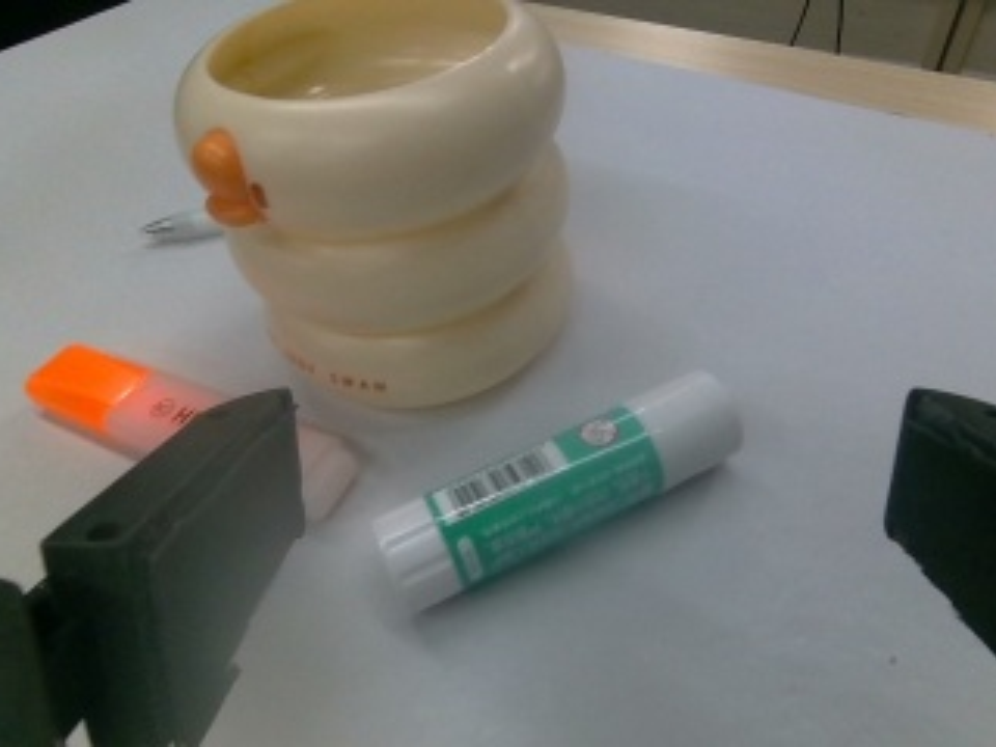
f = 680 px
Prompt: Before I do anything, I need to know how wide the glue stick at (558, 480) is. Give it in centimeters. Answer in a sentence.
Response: In reality, the glue stick at (558, 480) is 2.3 cm wide.

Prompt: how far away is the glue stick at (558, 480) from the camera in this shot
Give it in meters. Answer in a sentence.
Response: From where the picture was taken, the glue stick at (558, 480) is about 0.162 m away.

